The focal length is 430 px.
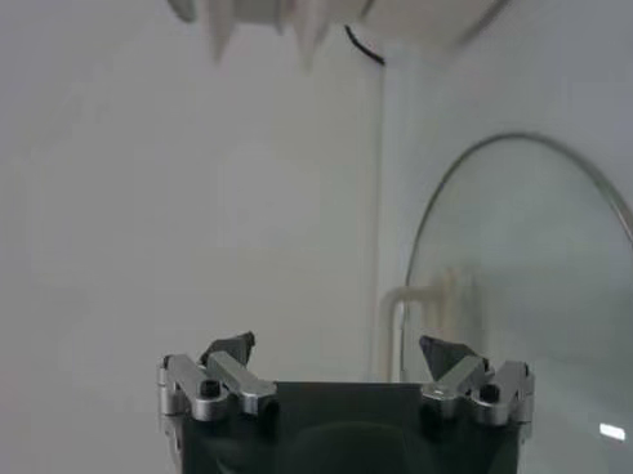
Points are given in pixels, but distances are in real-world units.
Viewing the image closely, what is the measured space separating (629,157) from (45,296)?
574 mm

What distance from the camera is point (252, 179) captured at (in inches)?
21.42

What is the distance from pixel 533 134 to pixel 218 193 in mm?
390

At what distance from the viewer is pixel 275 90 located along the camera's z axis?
0.56 metres

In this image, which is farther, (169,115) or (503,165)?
(169,115)

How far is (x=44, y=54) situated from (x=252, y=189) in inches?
12.47

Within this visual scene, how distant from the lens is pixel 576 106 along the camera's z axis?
0.667ft

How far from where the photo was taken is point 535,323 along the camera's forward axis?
0.738 feet

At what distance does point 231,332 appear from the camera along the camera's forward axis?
0.52 meters

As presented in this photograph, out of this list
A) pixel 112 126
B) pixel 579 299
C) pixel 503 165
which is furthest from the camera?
pixel 112 126

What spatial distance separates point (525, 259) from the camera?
0.24 m

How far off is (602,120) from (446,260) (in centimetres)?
16.5

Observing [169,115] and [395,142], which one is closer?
[395,142]

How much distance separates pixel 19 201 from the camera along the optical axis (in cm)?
51.8

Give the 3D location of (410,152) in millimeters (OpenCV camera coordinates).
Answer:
(96, -85, 429)

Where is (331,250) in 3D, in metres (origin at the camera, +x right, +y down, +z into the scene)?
(0.020, 0.017, 0.542)

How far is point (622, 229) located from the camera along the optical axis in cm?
17.5
